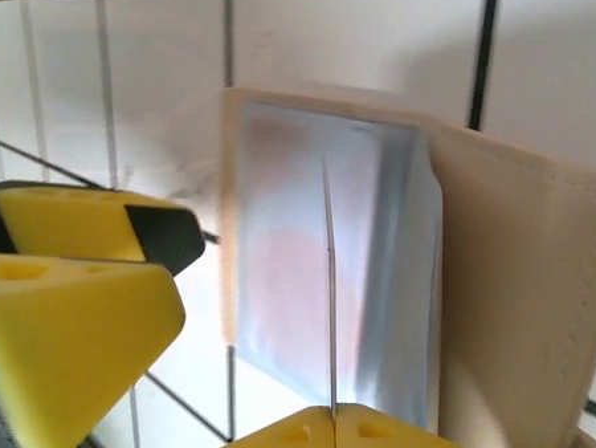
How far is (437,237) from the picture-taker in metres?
0.130

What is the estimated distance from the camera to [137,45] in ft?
0.776

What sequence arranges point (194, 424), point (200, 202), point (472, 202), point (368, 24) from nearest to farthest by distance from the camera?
point (472, 202) < point (368, 24) < point (200, 202) < point (194, 424)

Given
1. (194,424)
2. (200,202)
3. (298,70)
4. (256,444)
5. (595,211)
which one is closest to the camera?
(256,444)

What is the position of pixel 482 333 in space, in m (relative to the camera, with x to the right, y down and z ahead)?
(0.045, 0.027, 0.125)

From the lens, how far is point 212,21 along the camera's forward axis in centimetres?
19.5

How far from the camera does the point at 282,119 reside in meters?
0.169

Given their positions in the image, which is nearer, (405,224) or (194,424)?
(405,224)

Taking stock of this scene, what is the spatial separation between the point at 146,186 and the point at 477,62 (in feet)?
0.576

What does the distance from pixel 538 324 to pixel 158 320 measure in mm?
83

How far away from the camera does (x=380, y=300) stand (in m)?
0.147

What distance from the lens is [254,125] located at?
0.184 meters

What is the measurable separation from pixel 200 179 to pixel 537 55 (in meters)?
0.143

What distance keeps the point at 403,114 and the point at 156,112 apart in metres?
0.132

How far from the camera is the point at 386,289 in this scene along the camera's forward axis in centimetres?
14.6

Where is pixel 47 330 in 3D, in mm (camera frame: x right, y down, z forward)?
(-43, 18, 90)

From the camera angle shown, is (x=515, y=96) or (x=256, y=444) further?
(x=515, y=96)

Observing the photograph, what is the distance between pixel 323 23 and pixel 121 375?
11.3cm

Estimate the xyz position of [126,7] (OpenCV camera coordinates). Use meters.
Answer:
(-0.076, -0.096, 0.237)

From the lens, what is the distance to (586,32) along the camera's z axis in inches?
4.18

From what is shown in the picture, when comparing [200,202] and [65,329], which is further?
[200,202]

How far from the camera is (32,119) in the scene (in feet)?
1.146

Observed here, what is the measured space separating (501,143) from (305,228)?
0.067 metres
